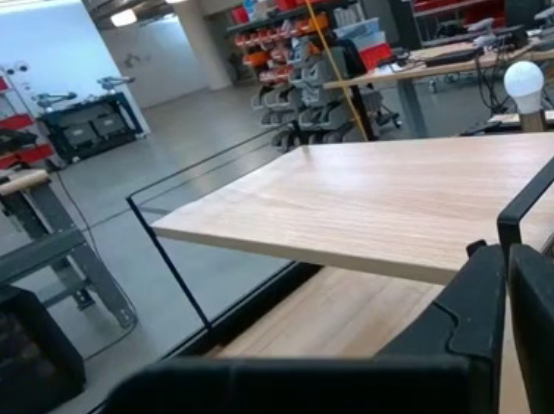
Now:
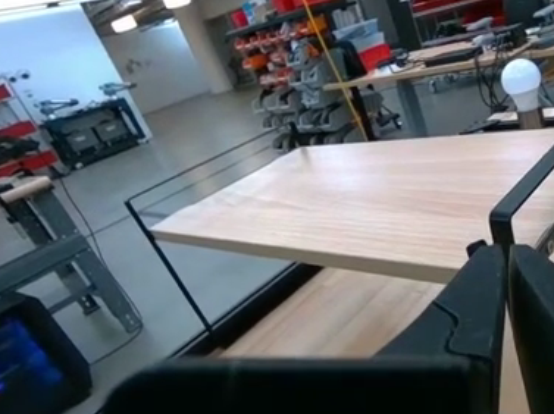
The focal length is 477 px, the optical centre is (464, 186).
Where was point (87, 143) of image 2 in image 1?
[84, 137]
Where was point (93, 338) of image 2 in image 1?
[87, 333]
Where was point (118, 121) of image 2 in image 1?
[116, 115]
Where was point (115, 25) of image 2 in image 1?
[114, 19]
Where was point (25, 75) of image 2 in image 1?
[23, 67]
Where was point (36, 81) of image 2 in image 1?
[34, 74]
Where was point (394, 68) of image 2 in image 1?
[395, 67]
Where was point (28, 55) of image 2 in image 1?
[26, 47]
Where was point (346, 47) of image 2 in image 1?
[346, 46]
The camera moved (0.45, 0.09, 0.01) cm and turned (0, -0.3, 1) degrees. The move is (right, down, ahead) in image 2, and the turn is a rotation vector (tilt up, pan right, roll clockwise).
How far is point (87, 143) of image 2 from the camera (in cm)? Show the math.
In image 1: (84, 137)
Lens distortion: small
With the camera's turn undone = (84, 137) rotated by (0, 0.3, -1) degrees = (87, 144)
Parallax in y = 144 - 143 = 1 px, too small to triangulate
Depth ≈ 414.4 cm
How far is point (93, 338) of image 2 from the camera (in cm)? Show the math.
In image 1: (87, 333)
Lens distortion: small
With the camera's turn undone = (87, 333) rotated by (0, 0.3, -1) degrees = (94, 339)
Parallax in x = 94 - 93 = 1 px, too small to triangulate
Depth ≈ 225.2 cm
